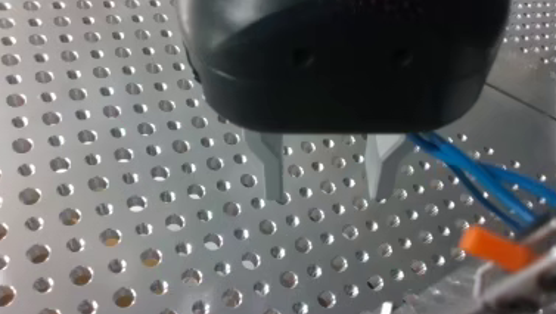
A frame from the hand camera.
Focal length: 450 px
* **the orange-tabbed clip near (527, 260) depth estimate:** 1.8 inches
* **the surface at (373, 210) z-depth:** 9.7 inches
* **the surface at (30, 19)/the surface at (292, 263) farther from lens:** The surface at (30, 19)
